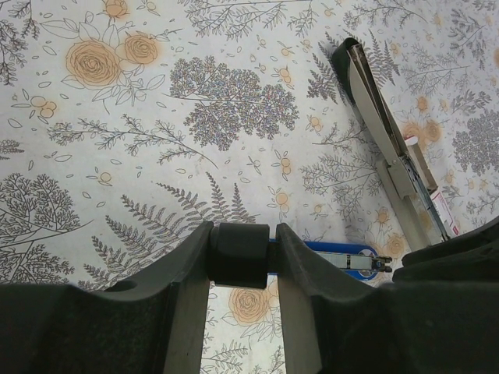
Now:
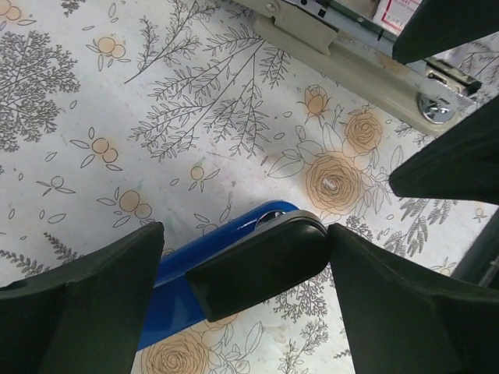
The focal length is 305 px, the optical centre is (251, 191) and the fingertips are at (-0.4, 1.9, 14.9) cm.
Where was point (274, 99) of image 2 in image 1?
[367, 201]
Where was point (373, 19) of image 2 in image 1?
[430, 196]
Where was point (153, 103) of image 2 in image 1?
[318, 161]
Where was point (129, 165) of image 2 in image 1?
[291, 181]
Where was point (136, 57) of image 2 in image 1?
[323, 136]
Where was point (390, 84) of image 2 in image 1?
[417, 233]
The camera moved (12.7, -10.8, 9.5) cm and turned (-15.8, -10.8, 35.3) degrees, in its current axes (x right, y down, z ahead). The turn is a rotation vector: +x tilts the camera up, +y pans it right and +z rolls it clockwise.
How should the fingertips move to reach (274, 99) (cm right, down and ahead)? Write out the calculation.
Match in image 1: (367, 201)
Lens distortion: small
Without the rotation = (367, 201) rotated by (15.8, 10.8, -35.3) degrees = (399, 16)
Shift in x = 399 - 274 = 125 px
Pixels from centre = 399 - 251 = 148 px
Depth = (focal length * move right - pixels from centre * move ahead) / shift = (305 * 12.7 - 148 * 9.5) / 125 = (3873.5 - 1406) / 125 = 2467.5 / 125 = 19.7 cm
Right of the camera = (x - centre x) * depth / focal length = (274 - 251) * 19.7 / 305 = 1.5 cm
Down from the camera = (y - centre y) * depth / focal length = (99 - 191) * 19.7 / 305 = -5.9 cm
Offset = (right, down, depth) - fingertips = (1.5, -5.9, 19.7) - (-0.4, 1.9, 14.9) = (1.9, -7.8, 4.8) cm
Between the fingers? no
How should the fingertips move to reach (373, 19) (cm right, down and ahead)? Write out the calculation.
Match in image 1: (430, 196)
Lens distortion: small
Without the rotation = (430, 196) rotated by (15.8, 10.8, -35.3) degrees = (469, -43)
Shift in x = 469 - 373 = 96 px
Pixels from centre = 469 - 251 = 218 px
Depth = (focal length * move right - pixels from centre * move ahead) / shift = (305 * 12.7 - 218 * 9.5) / 96 = (3873.5 - 2071) / 96 = 1802.5 / 96 = 18.8 cm
Right of the camera ≈ 7.6 cm
Down from the camera ≈ -10.8 cm
Offset = (right, down, depth) - fingertips = (7.6, -10.8, 18.8) - (-0.4, 1.9, 14.9) = (8.0, -12.7, 3.9) cm
Between the fingers? no
